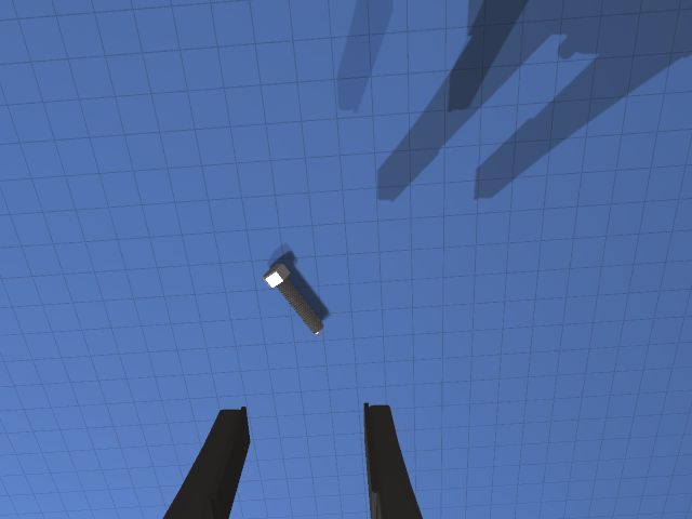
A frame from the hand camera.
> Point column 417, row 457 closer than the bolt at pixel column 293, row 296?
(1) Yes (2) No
(2) No
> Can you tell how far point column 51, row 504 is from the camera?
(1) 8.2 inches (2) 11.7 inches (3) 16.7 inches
(1) 8.2 inches
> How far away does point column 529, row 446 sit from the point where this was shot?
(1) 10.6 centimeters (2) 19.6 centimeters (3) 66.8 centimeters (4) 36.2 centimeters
(2) 19.6 centimeters
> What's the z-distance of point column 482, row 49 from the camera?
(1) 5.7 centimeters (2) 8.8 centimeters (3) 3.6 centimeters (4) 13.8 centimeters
(4) 13.8 centimeters
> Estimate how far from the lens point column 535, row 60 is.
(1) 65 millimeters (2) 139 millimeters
(2) 139 millimeters
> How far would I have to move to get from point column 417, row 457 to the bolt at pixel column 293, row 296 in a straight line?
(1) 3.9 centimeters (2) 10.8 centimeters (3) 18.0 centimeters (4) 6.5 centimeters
(2) 10.8 centimeters
